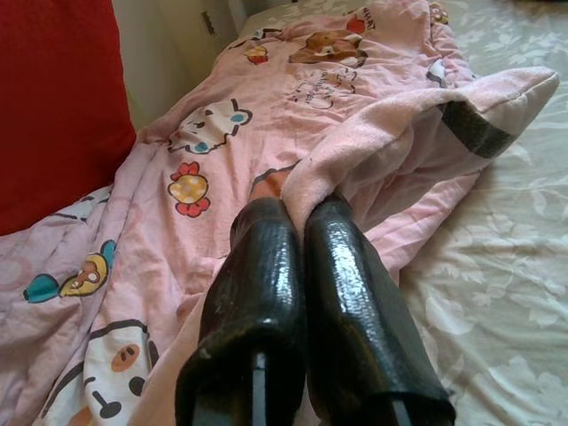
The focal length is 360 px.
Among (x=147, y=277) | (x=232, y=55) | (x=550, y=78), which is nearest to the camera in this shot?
(x=550, y=78)

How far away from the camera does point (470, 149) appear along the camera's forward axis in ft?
0.36

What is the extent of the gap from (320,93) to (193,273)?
1.530ft

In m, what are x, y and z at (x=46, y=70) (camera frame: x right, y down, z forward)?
(-0.347, -0.206, 0.525)

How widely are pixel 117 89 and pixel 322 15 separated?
71.2cm

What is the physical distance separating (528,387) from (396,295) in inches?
14.00

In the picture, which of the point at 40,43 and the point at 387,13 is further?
the point at 387,13

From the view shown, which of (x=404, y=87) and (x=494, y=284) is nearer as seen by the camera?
(x=494, y=284)

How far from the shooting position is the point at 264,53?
94.5 centimetres

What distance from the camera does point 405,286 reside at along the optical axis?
40.8cm

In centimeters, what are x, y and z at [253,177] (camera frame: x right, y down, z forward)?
(-4.6, -5.2, 59.1)

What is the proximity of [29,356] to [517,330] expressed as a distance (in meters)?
0.52

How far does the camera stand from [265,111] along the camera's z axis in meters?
0.74

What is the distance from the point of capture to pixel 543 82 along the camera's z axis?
10.5 cm

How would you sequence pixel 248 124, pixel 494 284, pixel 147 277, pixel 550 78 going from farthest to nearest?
pixel 248 124 → pixel 147 277 → pixel 494 284 → pixel 550 78

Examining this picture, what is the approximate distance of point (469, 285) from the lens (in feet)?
1.29

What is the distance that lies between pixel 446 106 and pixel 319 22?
39.95 inches

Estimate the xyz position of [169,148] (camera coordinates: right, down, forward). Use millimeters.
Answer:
(-234, -128, 749)

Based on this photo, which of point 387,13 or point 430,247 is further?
point 387,13

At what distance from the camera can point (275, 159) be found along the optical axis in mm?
611

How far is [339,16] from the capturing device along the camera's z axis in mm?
982

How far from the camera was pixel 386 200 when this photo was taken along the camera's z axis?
0.417 feet

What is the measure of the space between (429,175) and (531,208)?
0.42 meters
